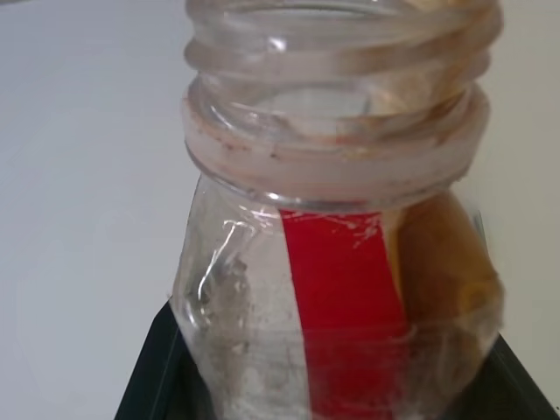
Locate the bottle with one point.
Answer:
(341,263)

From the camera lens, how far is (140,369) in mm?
61

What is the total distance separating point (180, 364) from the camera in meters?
0.06
